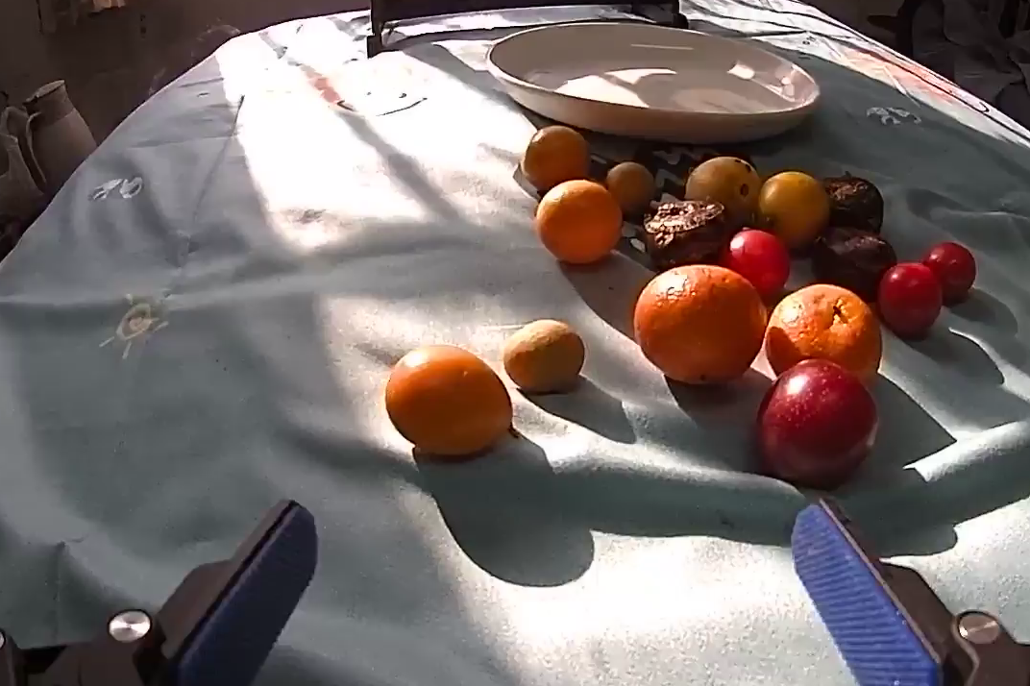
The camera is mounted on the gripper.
1. On the horizontal interval spanning the centers of the pale oval fruit near (544,355) and the apple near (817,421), which end, right or left, is the apple at?
right
2. A puck slides from the apple horizontally toward the right border of the image. Will it go over the image's central vertical line?
no
